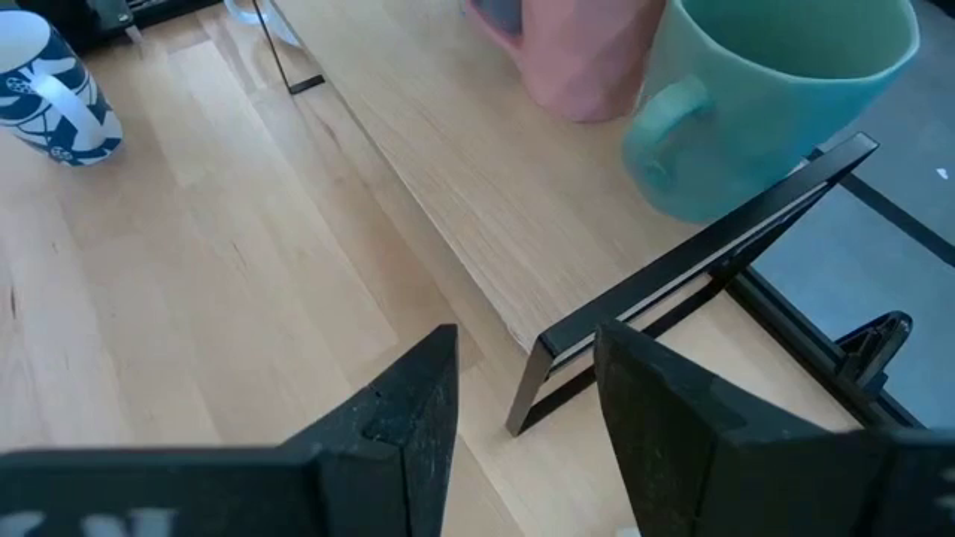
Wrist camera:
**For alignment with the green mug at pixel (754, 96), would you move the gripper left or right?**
right

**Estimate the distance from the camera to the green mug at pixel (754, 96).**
~17.5 centimeters

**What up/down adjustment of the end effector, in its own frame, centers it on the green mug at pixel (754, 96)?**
up 5.3 centimeters

